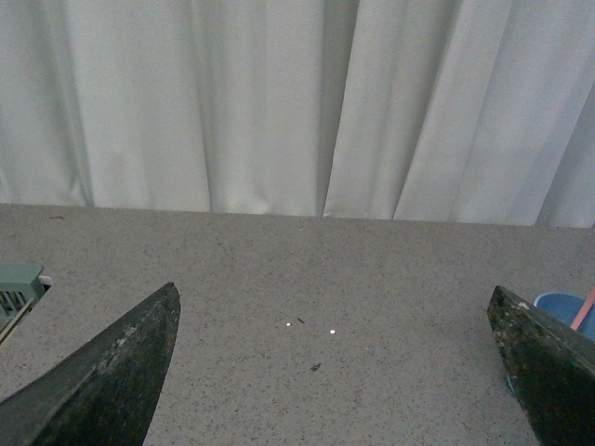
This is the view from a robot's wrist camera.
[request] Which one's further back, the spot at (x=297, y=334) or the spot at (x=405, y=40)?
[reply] The spot at (x=405, y=40)
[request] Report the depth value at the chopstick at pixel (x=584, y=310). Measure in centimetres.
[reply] Around 35.7 centimetres
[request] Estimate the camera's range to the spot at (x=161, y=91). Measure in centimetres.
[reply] Around 54.2 centimetres
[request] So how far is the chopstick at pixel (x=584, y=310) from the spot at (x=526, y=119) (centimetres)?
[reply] Around 33.0 centimetres
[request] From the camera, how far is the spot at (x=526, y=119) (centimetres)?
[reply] Around 56.3 centimetres
